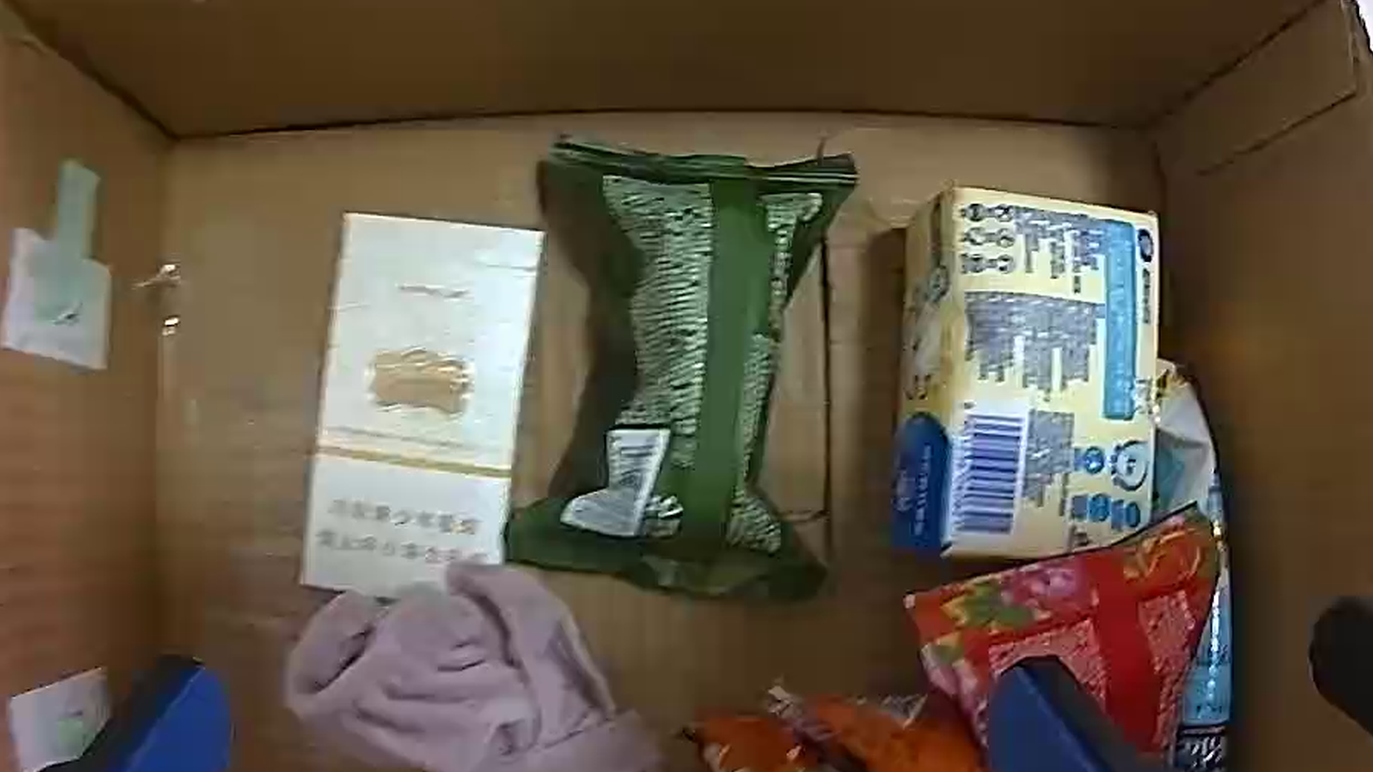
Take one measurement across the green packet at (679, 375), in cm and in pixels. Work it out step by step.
Real span ≈ 11.4 cm
Edges: (661, 593), (699, 155)
Span in the image = √((699 − 661)² + (593 − 155)²) = 440 px
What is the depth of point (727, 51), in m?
0.23
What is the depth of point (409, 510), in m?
0.24
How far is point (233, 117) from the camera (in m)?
0.25
